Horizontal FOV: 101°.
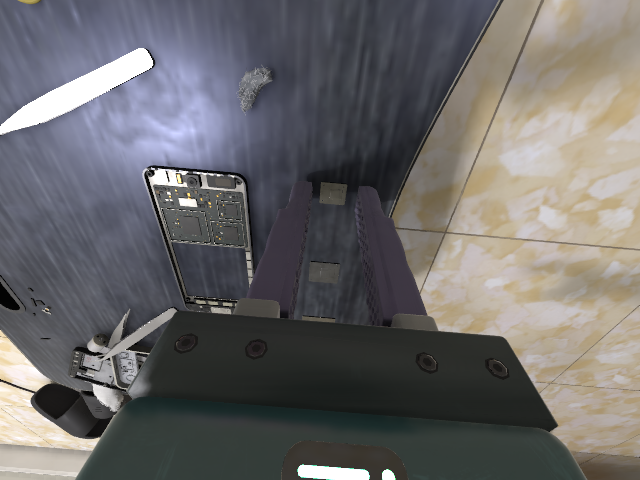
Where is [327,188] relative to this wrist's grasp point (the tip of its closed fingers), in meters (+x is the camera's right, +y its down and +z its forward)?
(-0.004, -0.006, 0.006)

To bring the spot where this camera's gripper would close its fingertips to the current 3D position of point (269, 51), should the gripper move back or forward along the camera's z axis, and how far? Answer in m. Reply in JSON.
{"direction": "back", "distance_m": 0.033}

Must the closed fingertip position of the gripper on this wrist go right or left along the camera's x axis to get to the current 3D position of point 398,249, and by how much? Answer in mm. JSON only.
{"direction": "right", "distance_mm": 23}

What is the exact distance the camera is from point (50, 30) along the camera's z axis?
13.2cm

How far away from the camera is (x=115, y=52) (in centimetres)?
13.6

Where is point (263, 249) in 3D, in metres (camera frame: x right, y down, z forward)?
(-0.044, 0.007, 0.204)

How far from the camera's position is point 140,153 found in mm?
165

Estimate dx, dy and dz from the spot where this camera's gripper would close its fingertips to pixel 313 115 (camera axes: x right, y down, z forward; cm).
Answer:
(-1.3, -4.3, -1.7)

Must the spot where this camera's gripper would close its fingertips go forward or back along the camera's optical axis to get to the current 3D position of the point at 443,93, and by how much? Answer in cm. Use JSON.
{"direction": "back", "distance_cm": 2.6}

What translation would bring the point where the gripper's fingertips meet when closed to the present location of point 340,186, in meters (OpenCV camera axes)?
(0.004, -0.007, 0.005)

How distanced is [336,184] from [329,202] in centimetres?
1.4

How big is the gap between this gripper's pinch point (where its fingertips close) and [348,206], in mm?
18

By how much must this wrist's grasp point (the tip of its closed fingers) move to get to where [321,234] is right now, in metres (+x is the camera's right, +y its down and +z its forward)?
(-0.008, 0.024, 0.028)

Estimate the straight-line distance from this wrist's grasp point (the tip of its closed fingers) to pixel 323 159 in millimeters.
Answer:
23

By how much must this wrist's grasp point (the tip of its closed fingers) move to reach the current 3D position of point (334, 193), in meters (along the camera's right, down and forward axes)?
(0.001, -0.003, 0.008)

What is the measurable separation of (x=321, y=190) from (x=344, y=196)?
1.6 cm

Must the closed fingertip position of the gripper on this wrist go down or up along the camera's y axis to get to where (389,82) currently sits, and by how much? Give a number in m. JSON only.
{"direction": "up", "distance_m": 0.055}

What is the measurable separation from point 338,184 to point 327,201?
1.4cm

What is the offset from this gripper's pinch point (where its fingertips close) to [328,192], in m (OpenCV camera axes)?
(-0.003, -0.004, 0.008)

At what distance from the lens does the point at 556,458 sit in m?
0.044
